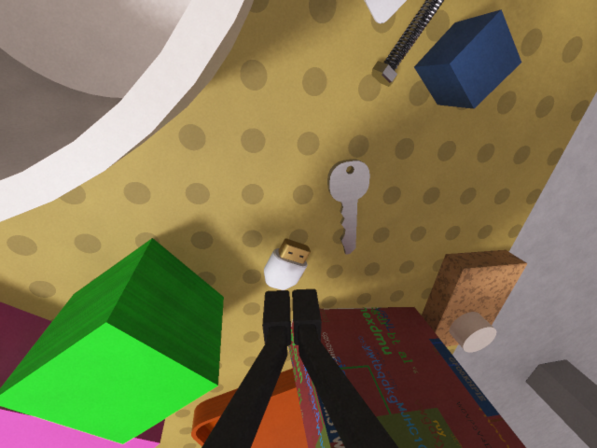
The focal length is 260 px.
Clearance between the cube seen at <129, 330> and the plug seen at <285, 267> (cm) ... 2.7 cm
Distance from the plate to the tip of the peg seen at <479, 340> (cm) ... 1.3 cm
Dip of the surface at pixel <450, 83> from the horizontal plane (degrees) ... 90°
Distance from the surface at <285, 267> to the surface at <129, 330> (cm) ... 6.8 cm
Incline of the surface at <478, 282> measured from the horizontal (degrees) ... 0°
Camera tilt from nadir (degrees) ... 31°
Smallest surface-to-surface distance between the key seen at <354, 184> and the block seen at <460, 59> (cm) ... 4.1 cm
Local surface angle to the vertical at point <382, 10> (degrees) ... 90°
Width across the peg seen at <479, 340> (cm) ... 2.4 cm
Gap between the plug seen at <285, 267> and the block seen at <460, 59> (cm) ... 9.0 cm
